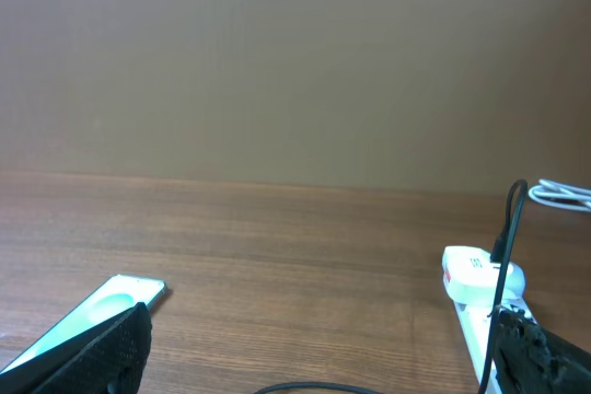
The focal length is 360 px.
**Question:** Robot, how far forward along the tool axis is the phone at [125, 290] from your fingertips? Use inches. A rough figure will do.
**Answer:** Roughly 9 inches

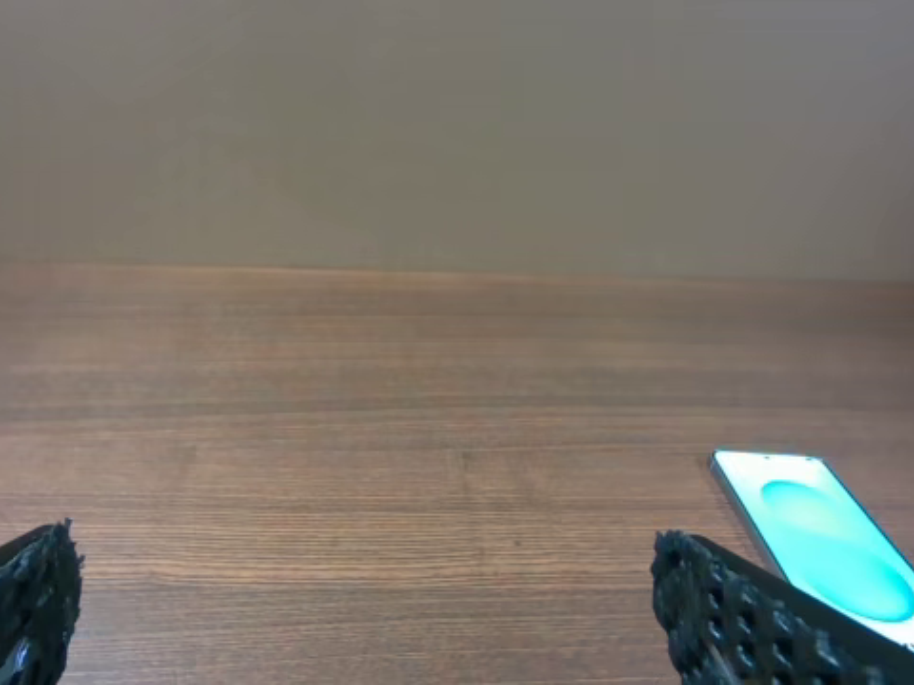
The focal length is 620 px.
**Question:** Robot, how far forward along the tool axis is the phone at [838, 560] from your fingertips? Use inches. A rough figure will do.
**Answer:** Roughly 6 inches

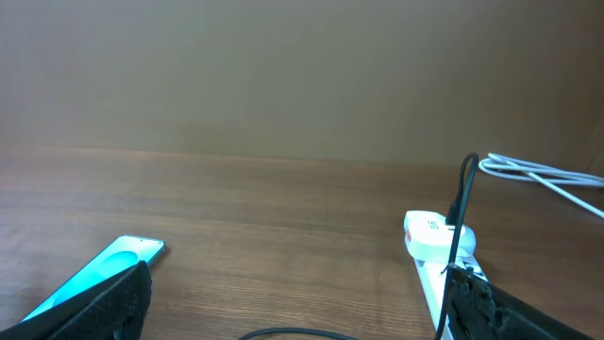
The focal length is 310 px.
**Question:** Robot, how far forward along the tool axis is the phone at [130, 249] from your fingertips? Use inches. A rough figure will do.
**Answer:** Roughly 9 inches

